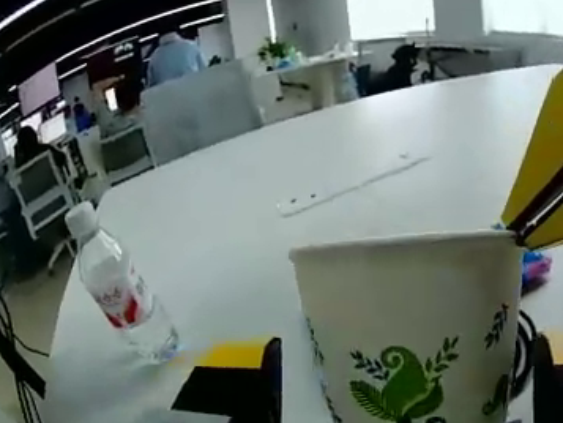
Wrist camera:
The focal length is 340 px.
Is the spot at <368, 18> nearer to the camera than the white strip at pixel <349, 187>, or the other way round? The white strip at pixel <349, 187>.
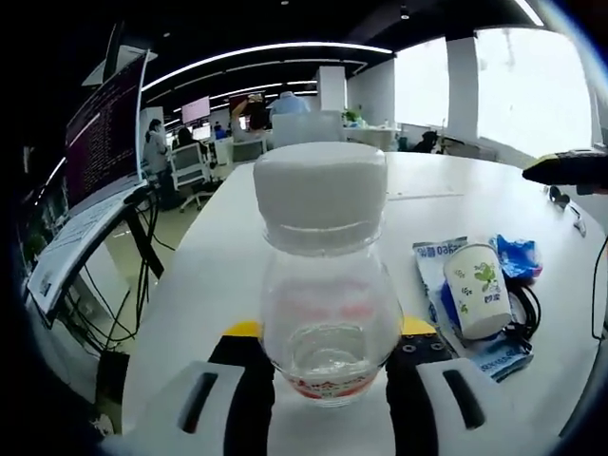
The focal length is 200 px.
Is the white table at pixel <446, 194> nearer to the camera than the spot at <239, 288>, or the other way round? The spot at <239, 288>.
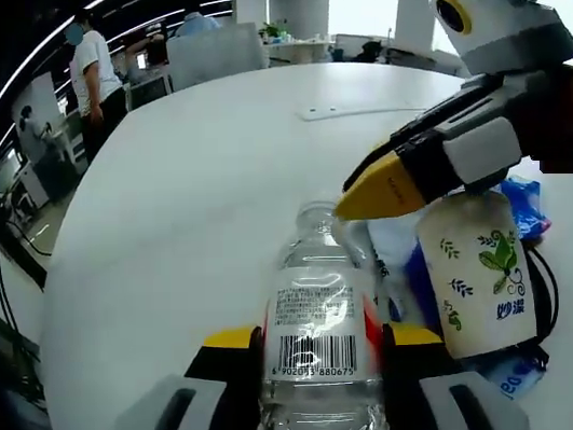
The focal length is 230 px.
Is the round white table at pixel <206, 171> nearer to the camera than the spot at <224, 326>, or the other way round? The spot at <224, 326>.
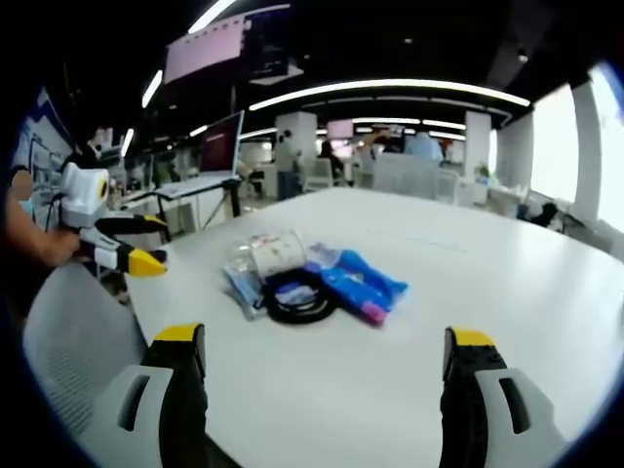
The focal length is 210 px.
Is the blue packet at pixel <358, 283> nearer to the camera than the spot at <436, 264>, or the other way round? The blue packet at pixel <358, 283>.
